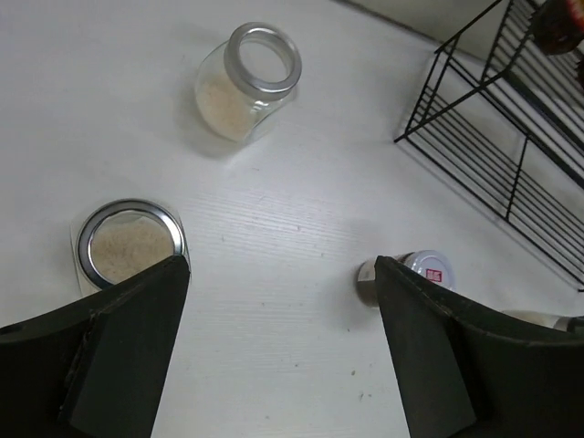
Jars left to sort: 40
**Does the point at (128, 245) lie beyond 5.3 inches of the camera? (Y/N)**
Y

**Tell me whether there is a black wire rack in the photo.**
Yes, a black wire rack is in the upper right.

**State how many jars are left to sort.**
40 jars

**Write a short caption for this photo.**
A gripper hovers over a white tabletop with several jars and a wire rack.

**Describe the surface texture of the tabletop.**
white with faint wood-like grain

